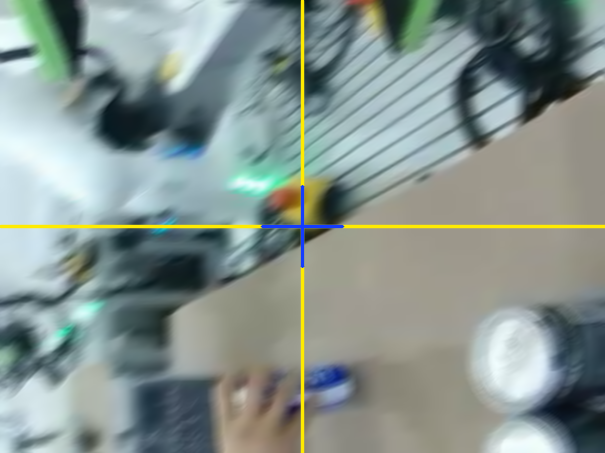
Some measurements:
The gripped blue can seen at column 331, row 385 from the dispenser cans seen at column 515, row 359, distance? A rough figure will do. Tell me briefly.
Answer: The distance is about 38 cm.
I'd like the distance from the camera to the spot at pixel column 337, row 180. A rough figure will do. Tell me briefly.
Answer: That's 92 cm.
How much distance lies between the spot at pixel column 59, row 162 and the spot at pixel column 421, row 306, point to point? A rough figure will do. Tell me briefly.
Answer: The distance is about 66 cm.
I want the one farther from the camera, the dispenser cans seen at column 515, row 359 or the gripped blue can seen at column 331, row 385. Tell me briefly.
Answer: The gripped blue can is further.
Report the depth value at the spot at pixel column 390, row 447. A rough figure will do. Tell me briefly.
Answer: It's 56 cm away.
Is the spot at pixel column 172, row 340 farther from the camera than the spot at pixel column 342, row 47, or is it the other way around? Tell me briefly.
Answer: The spot at pixel column 172, row 340 is more distant.
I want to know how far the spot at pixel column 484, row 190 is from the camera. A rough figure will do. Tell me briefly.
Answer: 49 cm from the camera.
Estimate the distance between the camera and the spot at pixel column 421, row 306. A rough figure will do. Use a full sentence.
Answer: The spot at pixel column 421, row 306 sits about 55 cm away.
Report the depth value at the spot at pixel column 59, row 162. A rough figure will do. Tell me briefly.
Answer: Approximately 89 cm.
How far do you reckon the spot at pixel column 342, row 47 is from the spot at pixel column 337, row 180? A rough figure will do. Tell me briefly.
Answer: approx 23 cm
